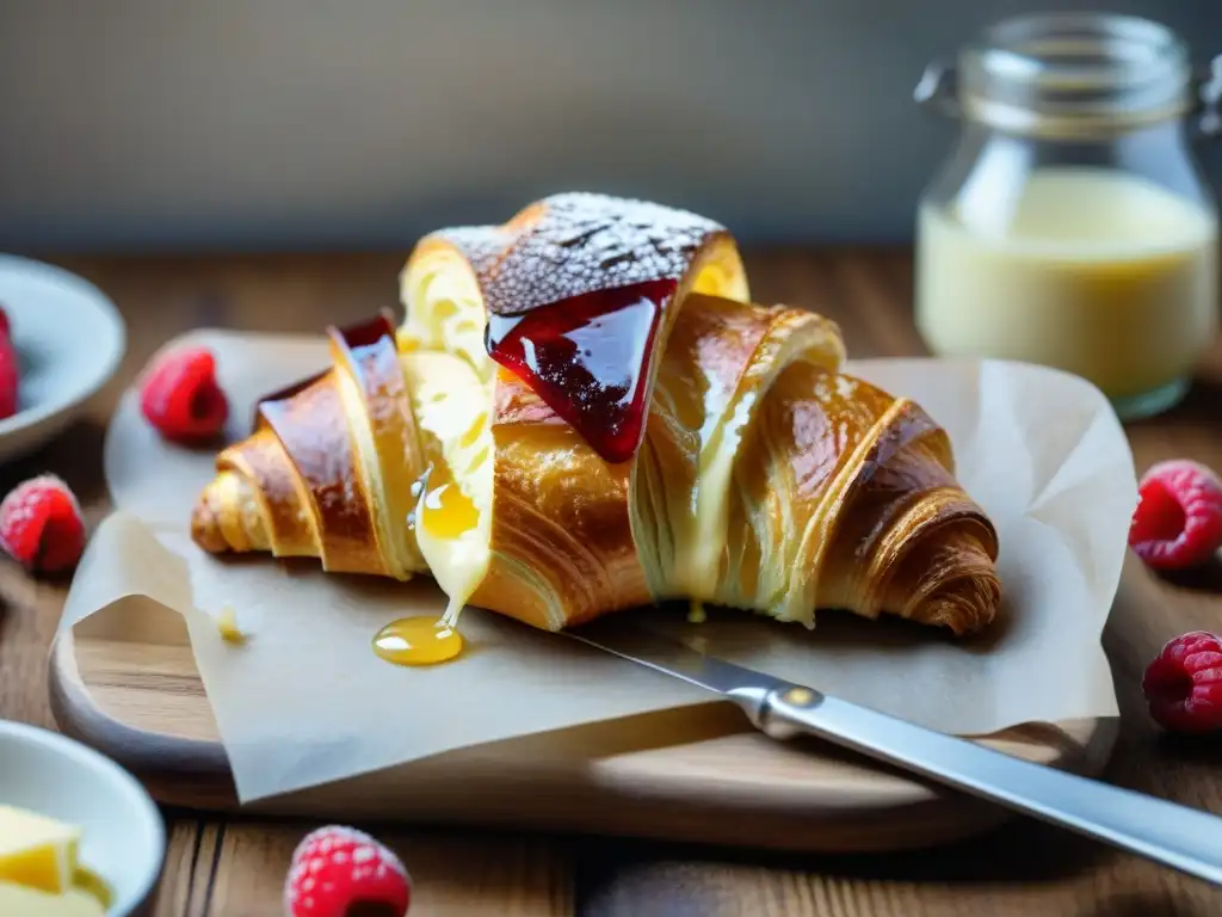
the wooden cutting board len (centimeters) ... 19
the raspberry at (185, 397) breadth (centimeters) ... 2
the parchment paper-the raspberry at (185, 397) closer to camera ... parchment paper
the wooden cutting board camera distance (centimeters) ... 42
